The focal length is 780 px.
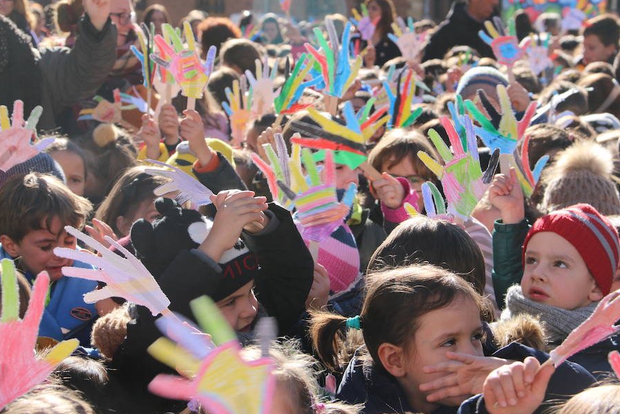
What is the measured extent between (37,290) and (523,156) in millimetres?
2190

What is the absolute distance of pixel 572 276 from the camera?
2.19m

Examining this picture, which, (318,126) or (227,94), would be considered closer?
(318,126)

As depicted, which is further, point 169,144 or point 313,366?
point 169,144

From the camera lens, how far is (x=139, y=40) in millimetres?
4157

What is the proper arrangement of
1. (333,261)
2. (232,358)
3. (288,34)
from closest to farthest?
(232,358), (333,261), (288,34)

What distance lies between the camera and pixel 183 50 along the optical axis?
3479 mm

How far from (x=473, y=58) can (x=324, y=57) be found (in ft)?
10.2

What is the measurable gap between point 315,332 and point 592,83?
405 centimetres

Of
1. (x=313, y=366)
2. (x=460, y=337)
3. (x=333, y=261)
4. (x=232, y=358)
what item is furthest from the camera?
(x=333, y=261)

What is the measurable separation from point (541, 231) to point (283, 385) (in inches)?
45.1

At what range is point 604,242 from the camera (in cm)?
222

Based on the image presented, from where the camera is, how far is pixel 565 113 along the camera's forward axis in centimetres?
432

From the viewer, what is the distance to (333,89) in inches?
147

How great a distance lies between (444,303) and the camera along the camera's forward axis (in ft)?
5.88

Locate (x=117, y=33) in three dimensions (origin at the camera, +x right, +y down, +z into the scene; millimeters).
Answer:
(-959, -867, 3913)

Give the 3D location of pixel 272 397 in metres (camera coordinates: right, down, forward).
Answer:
(-0.07, 0.33, 1.36)

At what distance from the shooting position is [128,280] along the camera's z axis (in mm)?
1626

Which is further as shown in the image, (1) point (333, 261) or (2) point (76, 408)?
(1) point (333, 261)

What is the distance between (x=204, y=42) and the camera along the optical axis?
6199 millimetres

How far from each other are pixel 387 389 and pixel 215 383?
634 mm

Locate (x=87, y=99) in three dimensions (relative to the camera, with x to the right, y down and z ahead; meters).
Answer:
(-1.17, -0.57, 4.15)

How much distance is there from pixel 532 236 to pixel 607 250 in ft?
0.68
